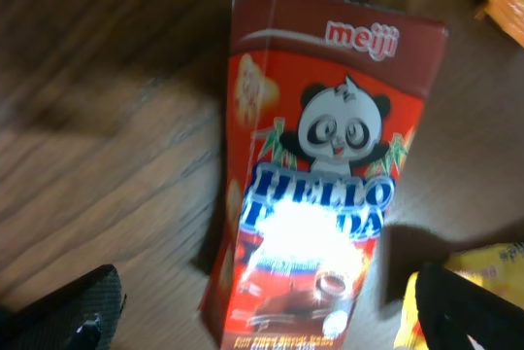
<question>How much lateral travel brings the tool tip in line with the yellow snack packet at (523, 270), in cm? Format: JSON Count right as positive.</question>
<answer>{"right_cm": 14.6}</answer>
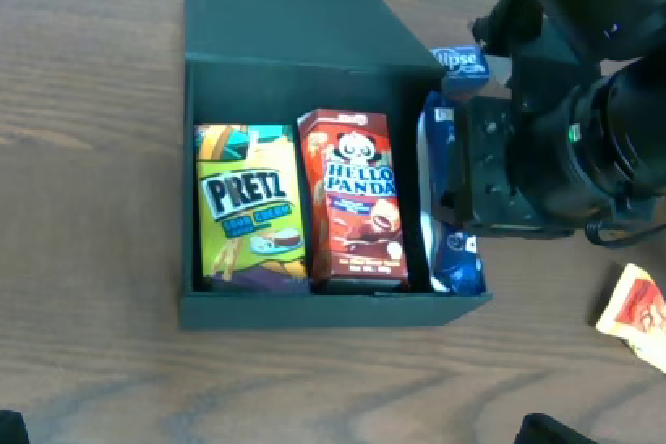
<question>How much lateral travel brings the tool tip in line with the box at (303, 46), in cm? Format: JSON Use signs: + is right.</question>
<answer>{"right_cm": 2.9}</answer>
